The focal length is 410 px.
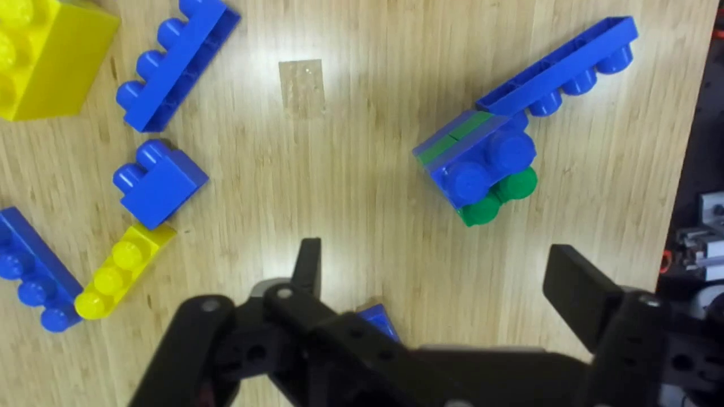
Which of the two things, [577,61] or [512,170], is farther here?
[577,61]

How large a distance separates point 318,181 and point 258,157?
0.060 meters

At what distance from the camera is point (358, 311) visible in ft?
1.407

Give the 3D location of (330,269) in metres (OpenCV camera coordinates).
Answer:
(-0.031, 0.064, 0.416)

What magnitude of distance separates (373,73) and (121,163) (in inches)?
9.69

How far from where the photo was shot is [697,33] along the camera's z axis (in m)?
0.354

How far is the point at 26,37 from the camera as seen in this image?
0.281 m

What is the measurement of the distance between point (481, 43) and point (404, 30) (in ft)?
0.219

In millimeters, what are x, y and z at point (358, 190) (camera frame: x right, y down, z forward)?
(-3, -15, 393)

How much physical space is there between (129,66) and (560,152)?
1.289ft

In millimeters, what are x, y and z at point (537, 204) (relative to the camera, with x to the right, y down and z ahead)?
(168, -1, 397)

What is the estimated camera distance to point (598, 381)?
76 millimetres

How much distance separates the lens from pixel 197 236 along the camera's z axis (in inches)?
16.03

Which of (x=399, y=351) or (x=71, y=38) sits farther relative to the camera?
(x=71, y=38)

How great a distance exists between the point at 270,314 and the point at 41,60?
301mm

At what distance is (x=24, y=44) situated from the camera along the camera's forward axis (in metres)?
0.281

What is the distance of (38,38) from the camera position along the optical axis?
28.3cm

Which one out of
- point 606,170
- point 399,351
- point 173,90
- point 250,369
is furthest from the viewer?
point 606,170

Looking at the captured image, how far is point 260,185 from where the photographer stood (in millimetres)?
392

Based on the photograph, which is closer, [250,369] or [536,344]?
[250,369]

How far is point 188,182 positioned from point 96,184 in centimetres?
10.6

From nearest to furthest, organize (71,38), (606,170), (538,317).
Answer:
(71,38)
(606,170)
(538,317)

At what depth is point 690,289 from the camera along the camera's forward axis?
49.7 centimetres
